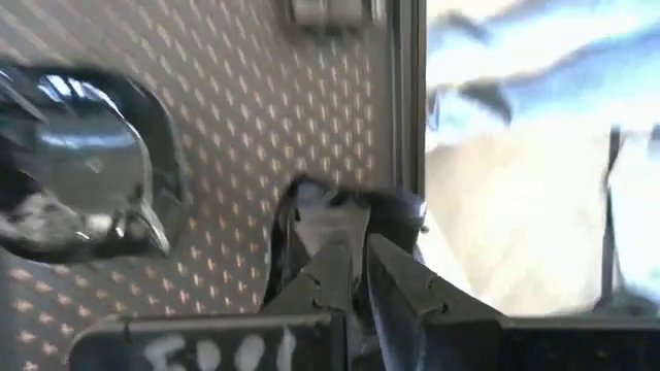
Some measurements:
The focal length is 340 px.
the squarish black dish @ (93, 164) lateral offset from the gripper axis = 122 mm left.
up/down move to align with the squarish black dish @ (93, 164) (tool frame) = 13 mm up.
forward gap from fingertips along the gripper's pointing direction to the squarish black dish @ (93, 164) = 52 mm.
